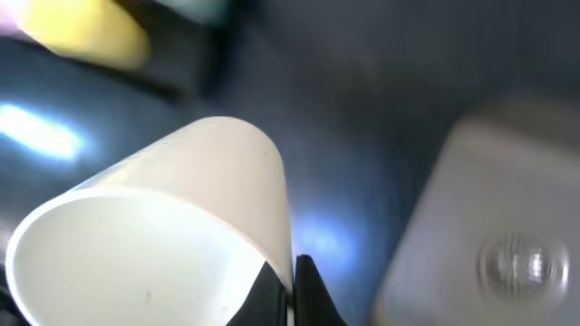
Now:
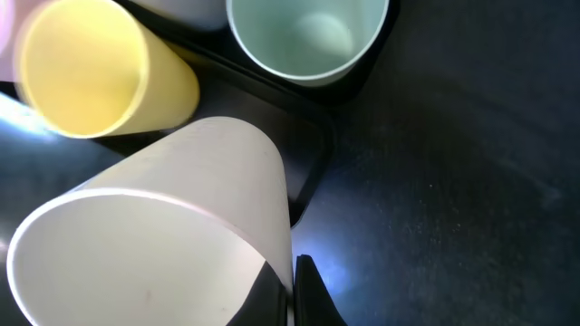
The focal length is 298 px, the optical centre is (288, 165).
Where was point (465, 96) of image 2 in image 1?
[305, 21]
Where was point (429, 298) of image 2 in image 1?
[298, 160]
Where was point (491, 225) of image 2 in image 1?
[332, 104]
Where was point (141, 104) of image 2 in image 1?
[98, 32]
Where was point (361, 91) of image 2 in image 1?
[242, 27]
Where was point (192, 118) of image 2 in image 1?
[145, 60]
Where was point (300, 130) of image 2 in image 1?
[209, 58]
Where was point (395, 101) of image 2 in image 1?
[263, 31]
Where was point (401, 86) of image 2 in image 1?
[266, 21]
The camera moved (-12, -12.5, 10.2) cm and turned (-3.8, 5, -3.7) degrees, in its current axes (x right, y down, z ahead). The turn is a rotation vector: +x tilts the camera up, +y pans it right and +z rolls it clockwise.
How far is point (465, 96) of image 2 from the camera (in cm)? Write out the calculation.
Match in image 1: (305, 21)
Lens distortion: small
With the camera's turn undone = (305, 21) rotated by (3.8, -5, 3.7) degrees = (289, -3)
Parallax in x = 289 − 465 = -176 px
Pixels from centre = 289 − 288 = 1 px
Depth = (focal length × move right − pixels from centre × move ahead) / parallax = (298 × (-12) − 1 × 10.2) / (-176) = (-3576 − 10.2) / (-176) = -3586.2 / (-176) = 20.4 cm
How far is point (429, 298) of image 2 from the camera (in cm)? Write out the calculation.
Match in image 1: (298, 160)
Lens distortion: small
With the camera's turn undone = (298, 160) rotated by (3.8, -5, 3.7) degrees = (273, 140)
Parallax in y = 140 − 298 = -158 px
Pixels from centre = 140 − 165 = -25 px
Depth = (focal length × move down − pixels from centre × move ahead) / parallax = (298 × (-12.5) − (-25) × 10.2) / (-158) = (-3725 − (-255)) / (-158) = -3470 / (-158) = 22.0 cm
